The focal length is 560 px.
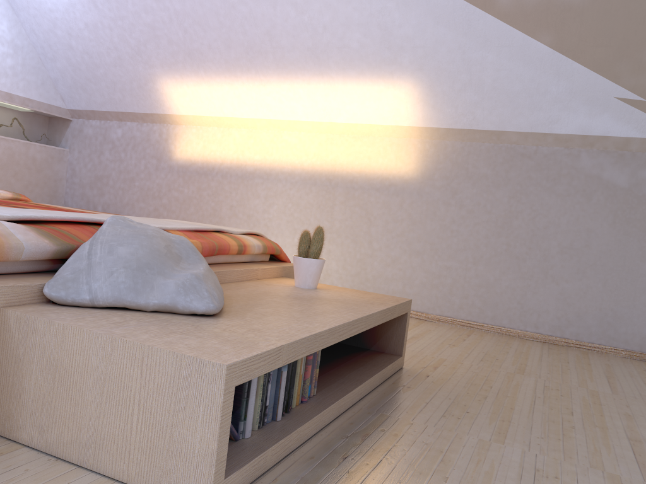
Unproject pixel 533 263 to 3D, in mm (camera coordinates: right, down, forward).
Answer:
(1347, 135, 3583)

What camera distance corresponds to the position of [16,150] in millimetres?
4663

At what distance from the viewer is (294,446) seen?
4.79ft

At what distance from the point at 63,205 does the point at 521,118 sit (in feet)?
13.2

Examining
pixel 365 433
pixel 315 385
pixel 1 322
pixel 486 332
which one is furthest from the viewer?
pixel 486 332

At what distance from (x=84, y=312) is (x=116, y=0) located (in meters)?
3.38

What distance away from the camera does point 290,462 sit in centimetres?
139

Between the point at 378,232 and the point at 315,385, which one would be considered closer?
the point at 315,385

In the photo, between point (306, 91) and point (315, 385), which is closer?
point (315, 385)

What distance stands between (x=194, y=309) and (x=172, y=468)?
1.51 ft

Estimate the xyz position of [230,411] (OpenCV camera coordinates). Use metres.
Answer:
(-0.19, 0.34, 1.13)

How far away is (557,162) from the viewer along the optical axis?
139 inches

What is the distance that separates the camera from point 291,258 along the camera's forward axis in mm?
4257

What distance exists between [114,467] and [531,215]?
3052mm

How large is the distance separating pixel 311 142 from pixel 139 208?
169 centimetres

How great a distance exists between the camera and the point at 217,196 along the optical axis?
4519 millimetres

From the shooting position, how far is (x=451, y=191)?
3788mm

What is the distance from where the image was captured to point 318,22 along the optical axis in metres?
3.56

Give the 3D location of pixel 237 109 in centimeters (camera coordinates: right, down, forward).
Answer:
(-66, -102, 431)

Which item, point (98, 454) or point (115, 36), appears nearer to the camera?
point (98, 454)

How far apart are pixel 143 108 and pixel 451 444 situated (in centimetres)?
398

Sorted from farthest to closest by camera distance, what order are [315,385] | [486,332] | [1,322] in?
[486,332] > [315,385] > [1,322]

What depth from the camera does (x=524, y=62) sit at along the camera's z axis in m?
3.25
